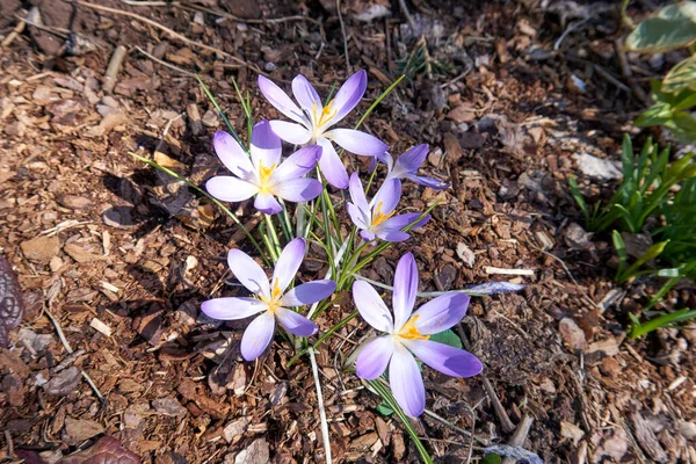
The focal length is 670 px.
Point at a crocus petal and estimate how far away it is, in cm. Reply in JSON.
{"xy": [446, 357], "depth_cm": 27.8}
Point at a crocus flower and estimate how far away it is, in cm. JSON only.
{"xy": [410, 336], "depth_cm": 28.4}
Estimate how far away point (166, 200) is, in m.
0.377
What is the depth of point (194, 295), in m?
0.353
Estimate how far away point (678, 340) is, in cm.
42.4
